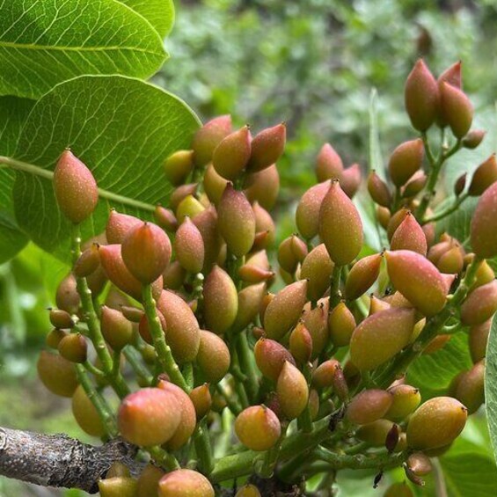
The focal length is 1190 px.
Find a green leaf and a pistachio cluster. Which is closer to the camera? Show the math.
Green leaf: at (105, 146), depth: about 30.1 cm
Pistachio cluster: at (281, 306), depth: about 26.2 cm
Comparison: 26.2 < 30.1
Closer to the camera: pistachio cluster
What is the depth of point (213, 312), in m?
0.27
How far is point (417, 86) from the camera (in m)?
0.31
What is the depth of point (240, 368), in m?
0.29
